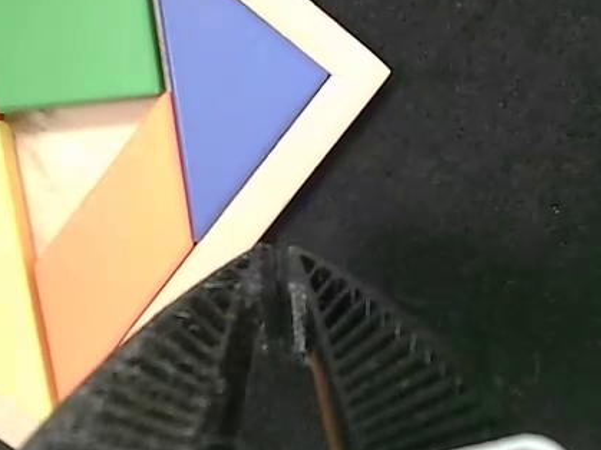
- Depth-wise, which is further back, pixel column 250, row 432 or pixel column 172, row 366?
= pixel column 250, row 432
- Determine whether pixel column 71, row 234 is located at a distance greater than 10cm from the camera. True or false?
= true
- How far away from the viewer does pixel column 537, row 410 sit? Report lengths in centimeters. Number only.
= 16.6
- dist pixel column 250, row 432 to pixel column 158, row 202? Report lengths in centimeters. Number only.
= 6.1
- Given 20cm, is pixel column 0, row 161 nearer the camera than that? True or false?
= true
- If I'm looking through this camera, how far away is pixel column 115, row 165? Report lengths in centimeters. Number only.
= 15.0
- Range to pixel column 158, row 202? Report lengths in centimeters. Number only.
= 15.1
